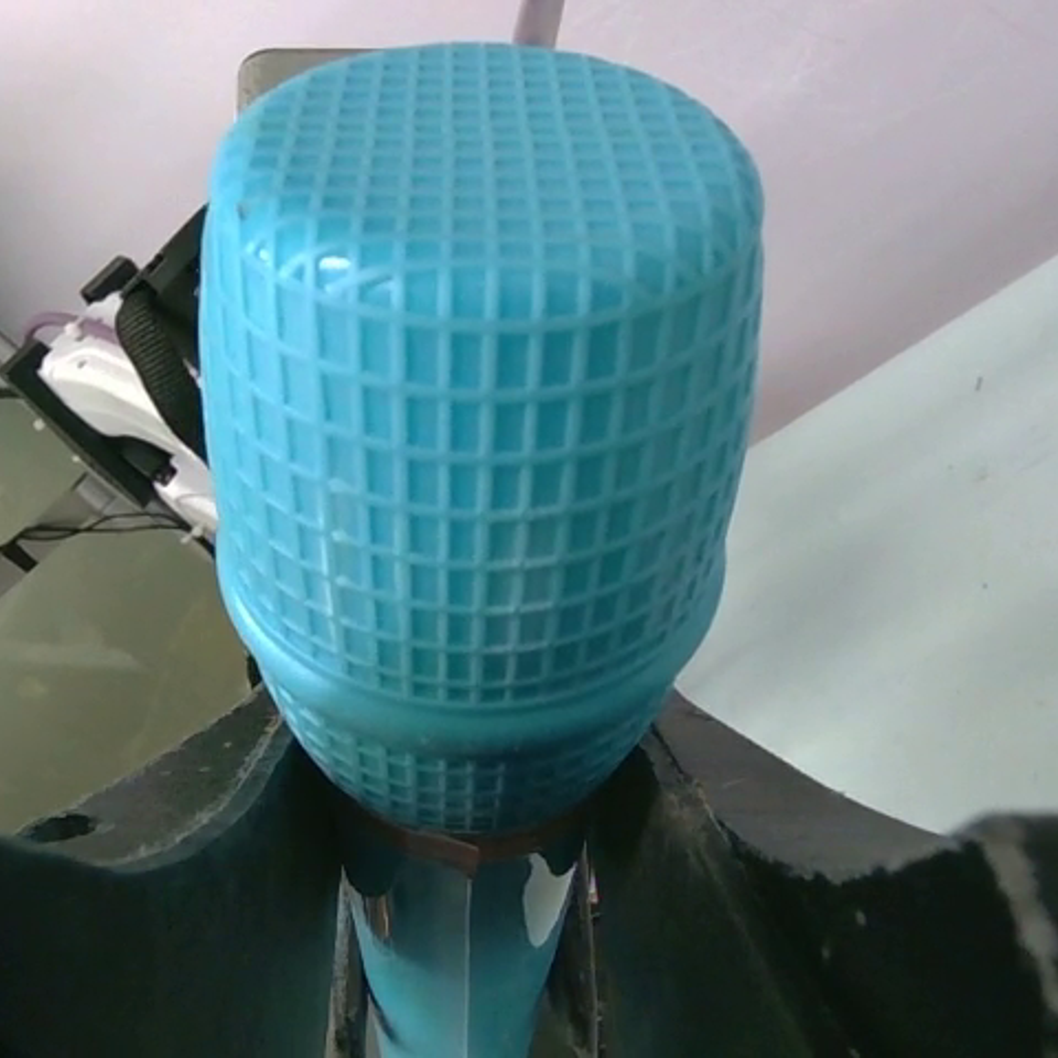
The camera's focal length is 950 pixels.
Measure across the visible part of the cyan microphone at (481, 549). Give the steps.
Physical size ≈ 4.5 cm
Opposite edges: (217, 549), (721, 549)
Apparent size = 721 - 217 = 504 px
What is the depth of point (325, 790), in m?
0.10
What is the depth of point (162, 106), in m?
0.68
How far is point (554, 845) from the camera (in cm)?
10.8
